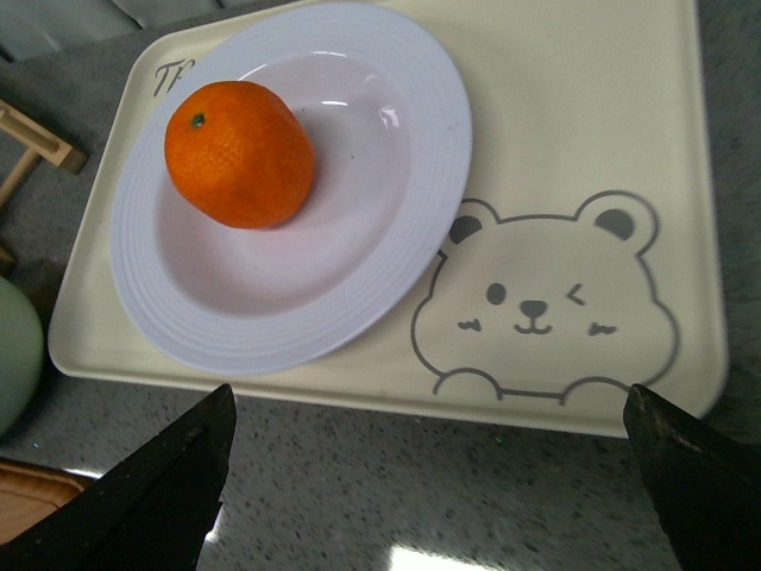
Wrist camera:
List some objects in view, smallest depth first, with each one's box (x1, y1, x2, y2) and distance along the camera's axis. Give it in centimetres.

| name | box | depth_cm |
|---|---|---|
| cream bear tray | [49, 0, 727, 435] | 21.4 |
| white plate | [111, 4, 472, 375] | 27.4 |
| brown wooden tray | [0, 458, 93, 545] | 28.3 |
| green round object | [0, 277, 44, 434] | 30.1 |
| wooden rack | [0, 100, 88, 276] | 37.0 |

